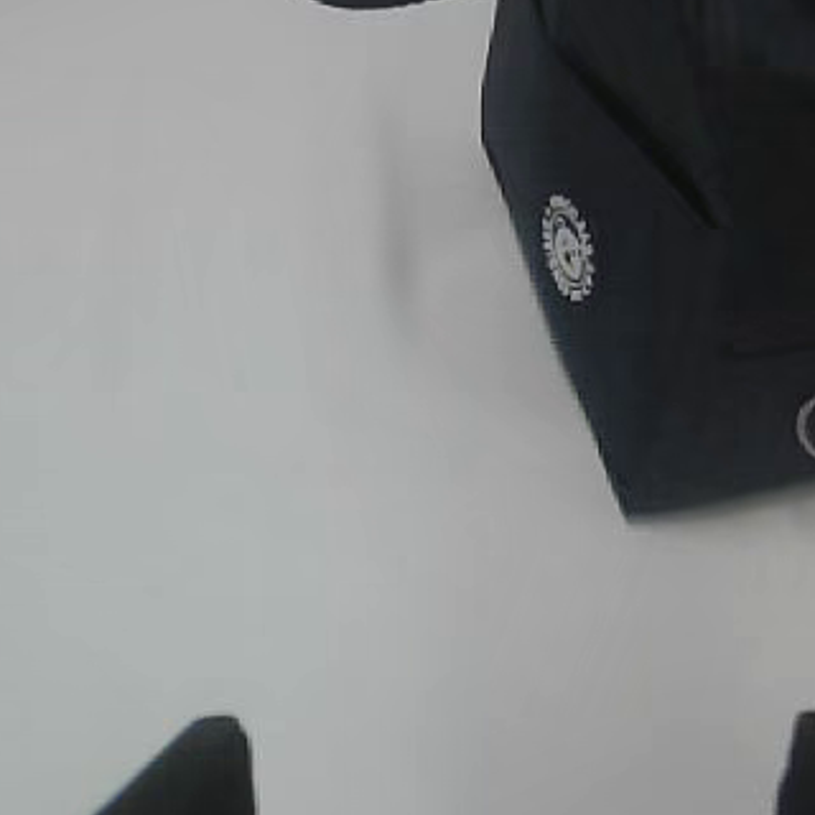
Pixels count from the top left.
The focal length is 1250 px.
Where would the bag at pixel 775,120 land, top or bottom, once the image is given a quarter-turn counterclockwise? Format: JSON
Answer:
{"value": "top"}
Gust hitting the bag at pixel 775,120 on its centre-facing side: would it move left or right in the photo? Format: JSON
Answer:
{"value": "right"}
